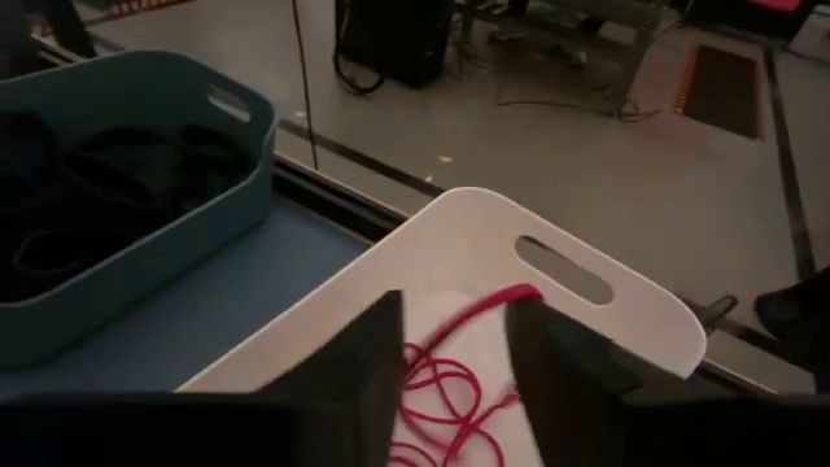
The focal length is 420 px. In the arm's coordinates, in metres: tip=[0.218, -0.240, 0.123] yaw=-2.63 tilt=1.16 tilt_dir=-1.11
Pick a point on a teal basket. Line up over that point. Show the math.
Teal basket: pixel (148, 90)
Spot straight below the gripper: below the picture
Gap right in the picture ~ -0.199 m
Gap up in the picture ~ 0.223 m
Picture right, in the arm's axes = (cos(yaw), sin(yaw)) = (cos(-2.63), sin(-2.63)) = (-0.872, -0.490)
Picture up, in the arm's axes = (-sin(yaw), cos(yaw)) = (0.490, -0.872)
Move = gap right * picture right + gap up * picture up = -0.199 * (-0.872, -0.490) + 0.223 * (0.490, -0.872) = (0.283, -0.097) m
New position = tip + move = (0.218, -0.240) + (0.283, -0.097) = (0.501, -0.337) m
Distance to move = sqrt(0.283**2 + (-0.097)**2) = 0.299 m
Lined up already (within 0.02 m)? 0.299 >= 0.02, so no
